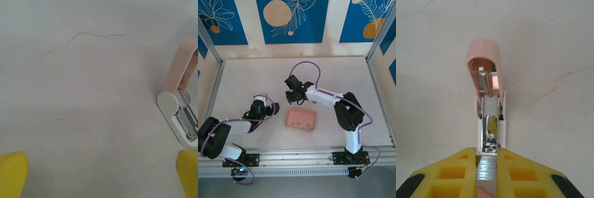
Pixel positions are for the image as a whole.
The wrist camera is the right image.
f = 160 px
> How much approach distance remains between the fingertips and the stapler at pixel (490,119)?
5.3 centimeters.
